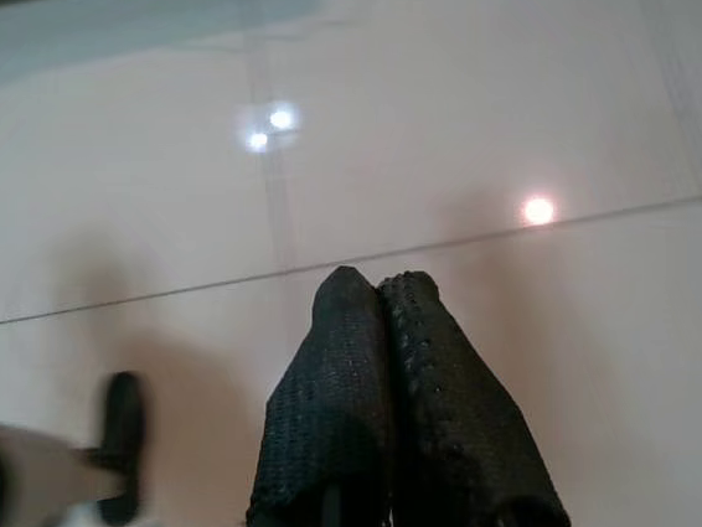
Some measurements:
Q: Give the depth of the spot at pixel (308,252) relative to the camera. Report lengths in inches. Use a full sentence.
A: In camera coordinates, the spot at pixel (308,252) has a depth of 28.3 in.
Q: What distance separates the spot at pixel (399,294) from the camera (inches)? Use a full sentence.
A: The distance between the lens and the spot at pixel (399,294) is 3.4 in.
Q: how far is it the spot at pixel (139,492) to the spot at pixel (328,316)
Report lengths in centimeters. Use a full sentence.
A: The spot at pixel (328,316) lies at a distance from the spot at pixel (139,492) of about 64.7 cm.
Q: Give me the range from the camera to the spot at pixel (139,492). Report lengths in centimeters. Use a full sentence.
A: The spot at pixel (139,492) has a depth from the camera of 60.4 cm.
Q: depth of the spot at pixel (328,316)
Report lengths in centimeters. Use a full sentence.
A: In camera coordinates, the spot at pixel (328,316) has a depth of 7.5 cm.
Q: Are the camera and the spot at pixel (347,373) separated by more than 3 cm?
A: Yes
